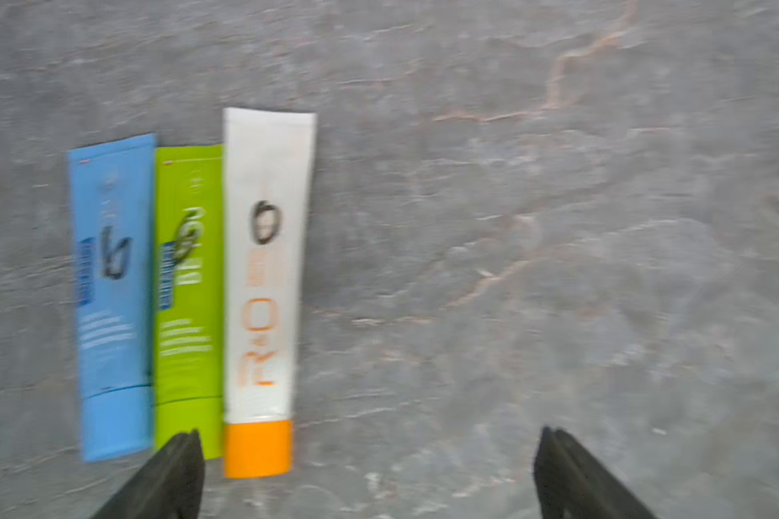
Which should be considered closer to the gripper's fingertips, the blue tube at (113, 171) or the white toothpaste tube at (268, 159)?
the white toothpaste tube
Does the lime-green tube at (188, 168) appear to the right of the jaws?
no
